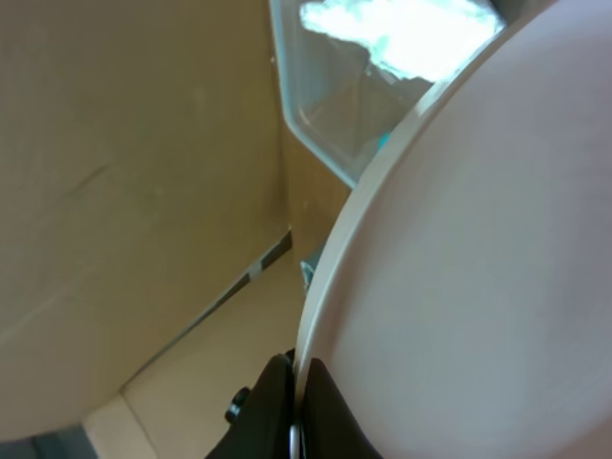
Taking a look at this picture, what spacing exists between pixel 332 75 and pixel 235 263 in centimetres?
69.2

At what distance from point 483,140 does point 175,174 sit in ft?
1.764

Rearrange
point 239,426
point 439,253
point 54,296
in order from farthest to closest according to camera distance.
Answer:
point 54,296, point 439,253, point 239,426

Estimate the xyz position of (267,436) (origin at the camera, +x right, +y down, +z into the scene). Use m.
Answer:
(-0.006, 0.030, 0.060)

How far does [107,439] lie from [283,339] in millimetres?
533

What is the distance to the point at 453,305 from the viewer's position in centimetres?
11.6

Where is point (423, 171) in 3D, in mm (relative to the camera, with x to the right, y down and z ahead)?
(29, -14, 101)

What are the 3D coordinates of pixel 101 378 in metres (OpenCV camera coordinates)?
(-0.444, 0.322, 0.882)

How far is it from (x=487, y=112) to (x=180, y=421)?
1232 millimetres

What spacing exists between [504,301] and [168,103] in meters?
0.455

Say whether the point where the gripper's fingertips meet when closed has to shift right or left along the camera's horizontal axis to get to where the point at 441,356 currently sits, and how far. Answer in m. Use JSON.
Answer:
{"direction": "right", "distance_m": 0.042}

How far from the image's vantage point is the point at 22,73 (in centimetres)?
33.5

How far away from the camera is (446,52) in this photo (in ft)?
0.968

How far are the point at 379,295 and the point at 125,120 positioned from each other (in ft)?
1.414

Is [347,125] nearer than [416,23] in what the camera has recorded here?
No

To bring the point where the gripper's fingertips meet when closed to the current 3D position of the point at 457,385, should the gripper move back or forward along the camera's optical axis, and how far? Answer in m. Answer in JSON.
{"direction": "forward", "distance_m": 0.031}

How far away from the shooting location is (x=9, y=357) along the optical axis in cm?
58.5

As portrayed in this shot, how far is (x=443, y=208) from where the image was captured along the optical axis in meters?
0.106

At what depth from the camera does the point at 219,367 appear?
46.66 inches

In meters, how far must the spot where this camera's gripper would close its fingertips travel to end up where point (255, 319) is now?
1.184

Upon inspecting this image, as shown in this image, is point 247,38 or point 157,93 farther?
point 247,38

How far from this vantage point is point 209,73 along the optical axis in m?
0.498

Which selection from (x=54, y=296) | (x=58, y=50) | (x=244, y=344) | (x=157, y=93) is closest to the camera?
(x=58, y=50)

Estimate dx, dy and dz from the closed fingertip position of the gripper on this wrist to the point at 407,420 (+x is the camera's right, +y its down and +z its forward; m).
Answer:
(0.033, 0.022, 0.028)

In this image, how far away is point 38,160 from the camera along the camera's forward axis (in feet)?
1.318

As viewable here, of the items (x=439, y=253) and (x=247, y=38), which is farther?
(x=247, y=38)

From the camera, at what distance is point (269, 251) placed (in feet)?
3.835
